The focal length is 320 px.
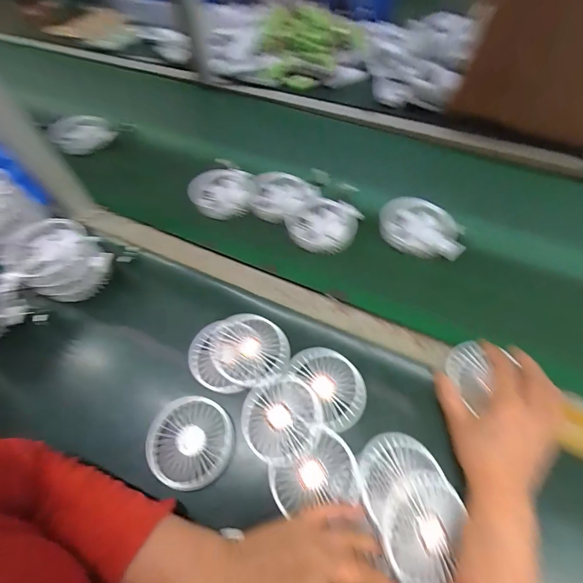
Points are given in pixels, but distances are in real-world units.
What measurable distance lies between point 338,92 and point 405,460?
773 millimetres

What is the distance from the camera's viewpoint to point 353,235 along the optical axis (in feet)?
1.615

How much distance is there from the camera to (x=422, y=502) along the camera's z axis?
0.297 meters

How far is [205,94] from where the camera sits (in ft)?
2.645

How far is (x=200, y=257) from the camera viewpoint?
494 millimetres

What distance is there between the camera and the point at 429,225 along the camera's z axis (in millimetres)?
476

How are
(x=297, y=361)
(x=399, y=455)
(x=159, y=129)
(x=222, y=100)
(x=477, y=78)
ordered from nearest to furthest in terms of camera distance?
(x=399, y=455) < (x=297, y=361) < (x=477, y=78) < (x=159, y=129) < (x=222, y=100)

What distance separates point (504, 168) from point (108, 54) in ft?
3.193

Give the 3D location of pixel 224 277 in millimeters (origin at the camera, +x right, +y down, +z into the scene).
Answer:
(-100, -21, 474)

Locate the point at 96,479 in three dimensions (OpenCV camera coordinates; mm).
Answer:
(-187, 180, 309)

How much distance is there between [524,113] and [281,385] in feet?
2.432

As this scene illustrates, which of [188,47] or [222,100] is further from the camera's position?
[188,47]

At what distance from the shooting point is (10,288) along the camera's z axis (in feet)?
1.371

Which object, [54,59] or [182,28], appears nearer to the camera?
[54,59]

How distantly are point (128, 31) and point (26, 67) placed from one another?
31.4 cm

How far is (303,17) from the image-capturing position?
28.71 inches

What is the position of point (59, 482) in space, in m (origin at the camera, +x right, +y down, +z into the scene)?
(-0.202, 0.166, 0.280)

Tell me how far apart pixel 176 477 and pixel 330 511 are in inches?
6.39

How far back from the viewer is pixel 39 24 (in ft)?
2.658

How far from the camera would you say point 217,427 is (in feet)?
1.205

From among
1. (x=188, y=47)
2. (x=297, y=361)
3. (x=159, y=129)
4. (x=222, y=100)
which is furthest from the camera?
(x=188, y=47)

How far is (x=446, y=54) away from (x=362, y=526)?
2.883ft

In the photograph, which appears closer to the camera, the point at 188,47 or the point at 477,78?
the point at 477,78
